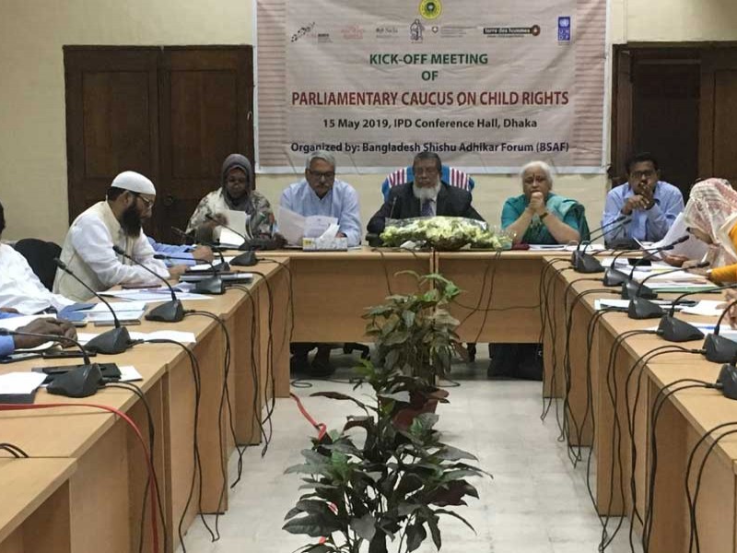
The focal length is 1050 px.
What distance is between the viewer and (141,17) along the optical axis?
288 inches

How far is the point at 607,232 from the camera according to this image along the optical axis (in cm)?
566

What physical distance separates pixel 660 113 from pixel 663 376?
703 cm

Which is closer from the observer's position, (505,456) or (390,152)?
(505,456)

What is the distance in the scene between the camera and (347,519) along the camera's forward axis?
85.7 inches

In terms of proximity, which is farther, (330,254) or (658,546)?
(330,254)

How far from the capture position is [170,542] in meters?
3.07

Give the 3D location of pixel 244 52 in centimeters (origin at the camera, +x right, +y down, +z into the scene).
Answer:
(-86, -155, 729)

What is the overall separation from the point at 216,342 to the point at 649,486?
1530 millimetres

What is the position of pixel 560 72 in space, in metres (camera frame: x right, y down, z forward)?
(1.31, -1.40, 7.20)

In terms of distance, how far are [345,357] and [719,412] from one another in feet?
14.6

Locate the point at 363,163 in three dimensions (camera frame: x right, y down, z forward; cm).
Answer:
(-4, -79, 736)

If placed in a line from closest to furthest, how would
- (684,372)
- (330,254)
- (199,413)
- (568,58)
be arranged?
(684,372)
(199,413)
(330,254)
(568,58)

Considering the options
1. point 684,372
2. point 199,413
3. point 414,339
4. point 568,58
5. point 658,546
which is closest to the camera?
point 684,372

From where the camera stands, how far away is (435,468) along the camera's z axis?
221 centimetres

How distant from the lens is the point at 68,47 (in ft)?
24.1

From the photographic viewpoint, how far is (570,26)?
717 cm

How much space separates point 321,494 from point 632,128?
5624mm

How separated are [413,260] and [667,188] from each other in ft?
5.46

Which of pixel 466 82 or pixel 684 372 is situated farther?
pixel 466 82

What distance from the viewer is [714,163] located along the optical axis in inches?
286

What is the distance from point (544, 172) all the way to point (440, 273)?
3.33 feet

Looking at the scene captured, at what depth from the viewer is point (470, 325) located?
564 centimetres
